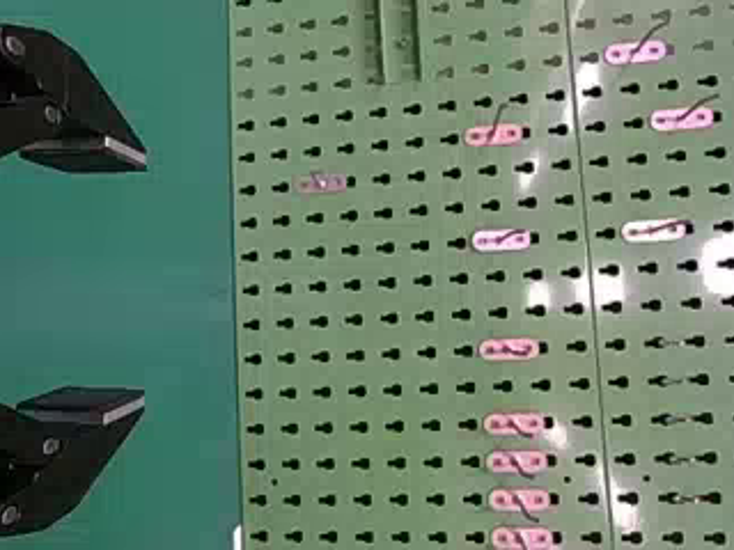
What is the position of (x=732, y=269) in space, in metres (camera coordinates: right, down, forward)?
(0.484, -0.008, 0.663)

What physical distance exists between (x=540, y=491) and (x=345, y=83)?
0.634 metres

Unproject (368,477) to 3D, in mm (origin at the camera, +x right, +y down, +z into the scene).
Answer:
(1, 276, 670)

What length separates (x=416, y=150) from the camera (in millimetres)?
703

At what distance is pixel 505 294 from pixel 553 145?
0.216 m

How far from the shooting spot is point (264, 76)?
2.431ft

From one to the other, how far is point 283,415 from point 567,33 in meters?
0.666

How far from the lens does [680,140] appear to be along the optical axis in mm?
667

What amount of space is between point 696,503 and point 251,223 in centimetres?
70.3

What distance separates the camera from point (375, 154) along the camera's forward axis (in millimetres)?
711

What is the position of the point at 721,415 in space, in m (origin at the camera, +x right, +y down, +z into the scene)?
(0.449, 0.179, 0.633)

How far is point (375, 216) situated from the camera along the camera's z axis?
705mm

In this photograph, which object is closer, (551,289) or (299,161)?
(551,289)

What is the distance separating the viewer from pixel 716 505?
624 mm

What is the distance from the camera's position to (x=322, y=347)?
69.2cm

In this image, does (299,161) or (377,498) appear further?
(299,161)

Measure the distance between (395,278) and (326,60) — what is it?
1.110 feet

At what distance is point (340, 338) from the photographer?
0.691 meters

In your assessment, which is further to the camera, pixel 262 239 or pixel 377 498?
pixel 262 239

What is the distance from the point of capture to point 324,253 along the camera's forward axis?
0.709 metres

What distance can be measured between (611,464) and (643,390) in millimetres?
104
